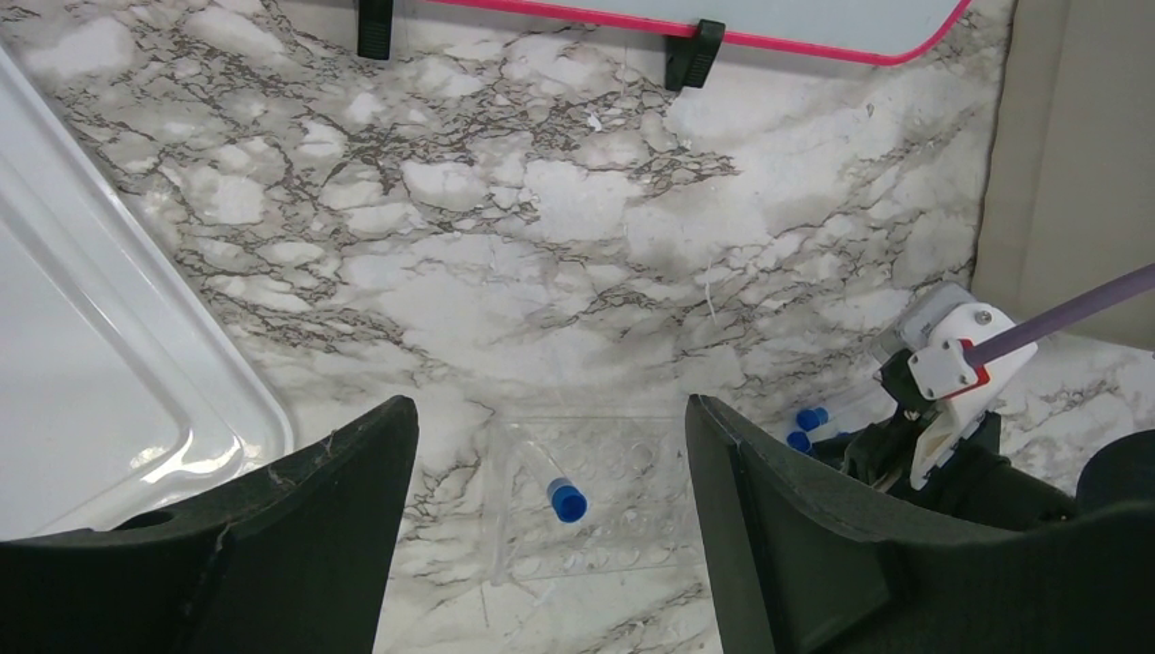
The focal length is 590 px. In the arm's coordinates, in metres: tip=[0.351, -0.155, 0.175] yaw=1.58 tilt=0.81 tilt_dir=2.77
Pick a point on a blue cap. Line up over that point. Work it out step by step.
Blue cap: at (567, 497)
Spot straight below the gripper: (452, 331)
Error right in the image: about 0.030 m
Error up in the image: about -0.058 m
Image right, in the arm's axes = (cos(yaw), sin(yaw)) = (cos(1.58), sin(1.58)) = (-0.009, 1.000)
Image up, in the arm's axes = (-sin(yaw), cos(yaw)) = (-1.000, -0.009)
Move = error right * image right + error up * image up = 0.030 * (-0.009, 1.000) + (-0.058) * (-1.000, -0.009) = (0.058, 0.031) m
Target = tip + move = (0.351, -0.155) + (0.058, 0.031) = (0.409, -0.124) m
Length of the move = sqrt(0.058^2 + 0.031^2) = 0.066 m
Lined up before moving (within 0.02 m)? 0.066 >= 0.02, so no
